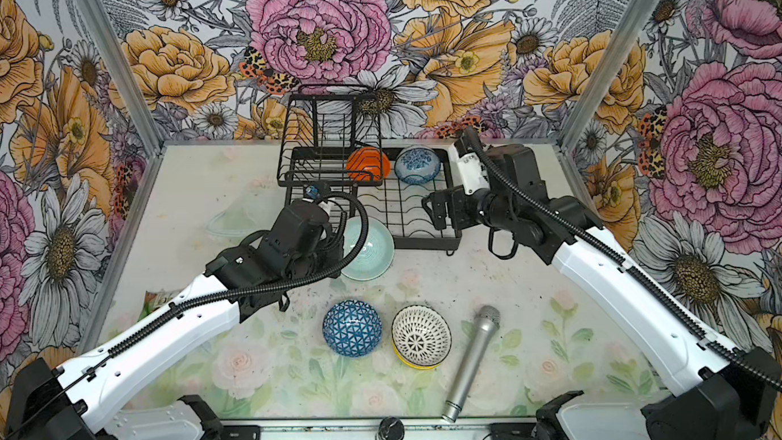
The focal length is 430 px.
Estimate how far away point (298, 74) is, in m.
1.108
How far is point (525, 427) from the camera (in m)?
0.769
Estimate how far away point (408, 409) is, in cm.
80.1
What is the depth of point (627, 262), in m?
0.487
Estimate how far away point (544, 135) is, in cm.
128.0
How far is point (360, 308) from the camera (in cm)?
88.0
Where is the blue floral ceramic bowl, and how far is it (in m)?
(418, 165), 1.154 m
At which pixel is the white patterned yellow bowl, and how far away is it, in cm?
(421, 336), 85.1 cm
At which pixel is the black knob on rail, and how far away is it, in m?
(391, 430), 0.686 m
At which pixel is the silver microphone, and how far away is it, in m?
(488, 318), 0.863 m
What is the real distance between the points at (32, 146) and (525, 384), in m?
1.019
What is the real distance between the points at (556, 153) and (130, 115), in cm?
118.4
